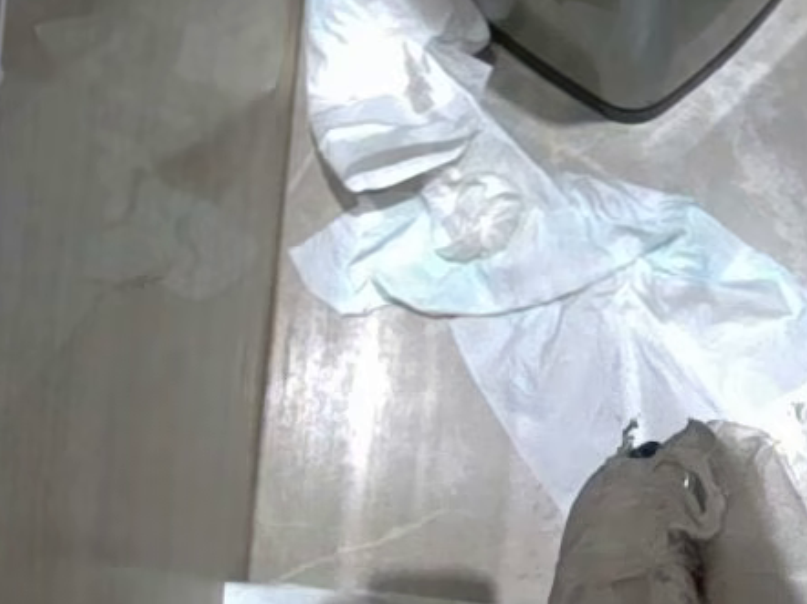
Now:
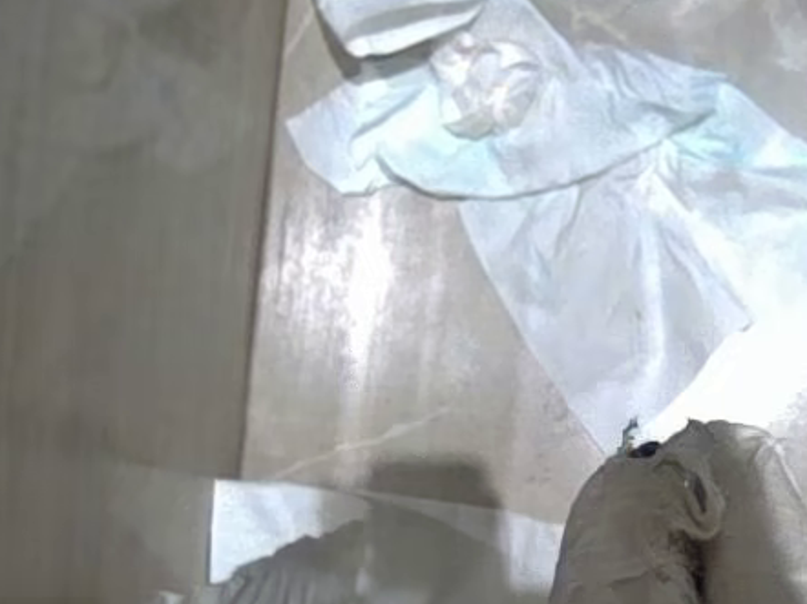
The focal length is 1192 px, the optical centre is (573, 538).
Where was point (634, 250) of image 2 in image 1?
[614, 360]
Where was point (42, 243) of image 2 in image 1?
[75, 368]
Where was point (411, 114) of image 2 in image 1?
[405, 241]
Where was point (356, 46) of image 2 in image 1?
[354, 182]
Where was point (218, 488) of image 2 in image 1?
[227, 590]
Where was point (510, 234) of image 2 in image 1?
[498, 348]
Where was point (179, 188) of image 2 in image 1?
[194, 314]
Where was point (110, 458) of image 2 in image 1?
[131, 562]
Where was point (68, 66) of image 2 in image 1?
[100, 212]
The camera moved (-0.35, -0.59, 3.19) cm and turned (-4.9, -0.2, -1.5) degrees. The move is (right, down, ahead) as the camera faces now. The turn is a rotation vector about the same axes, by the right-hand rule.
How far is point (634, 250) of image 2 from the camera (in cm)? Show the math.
Same point in image 1: (614, 360)
Lens distortion: small
Without the rotation = (614, 360) rotated by (4.9, 0.2, 1.5) degrees = (625, 255)
Shift in x = 625 - 634 = -9 px, too small to triangulate
Estimated depth ≈ 53.9 cm
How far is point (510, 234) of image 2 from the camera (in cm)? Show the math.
Same point in image 1: (498, 348)
Lens distortion: small
Without the rotation = (498, 348) rotated by (4.9, 0.2, 1.5) degrees = (507, 240)
Shift in y = 240 - 234 = 6 px, too small to triangulate
Estimated depth ≈ 53.8 cm
